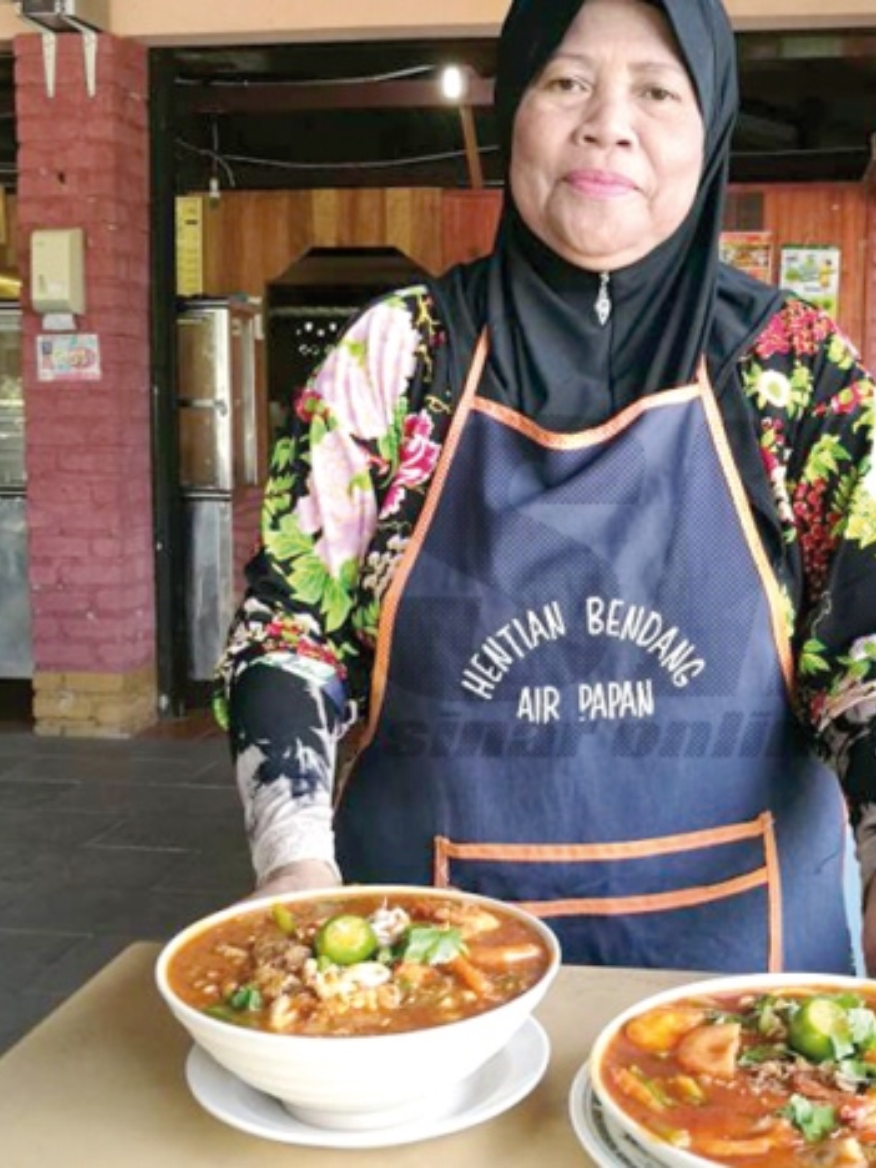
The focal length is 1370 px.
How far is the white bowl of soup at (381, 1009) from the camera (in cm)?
84.1
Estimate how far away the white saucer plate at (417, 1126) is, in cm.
83.9
